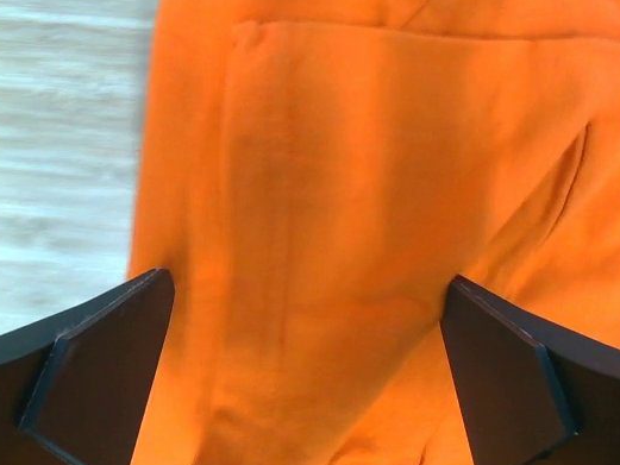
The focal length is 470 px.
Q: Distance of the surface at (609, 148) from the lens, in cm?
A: It's roughly 14.0 cm from the lens.
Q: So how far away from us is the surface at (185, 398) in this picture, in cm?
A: About 16.2 cm.
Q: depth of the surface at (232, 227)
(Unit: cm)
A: Estimated at 14.6 cm.
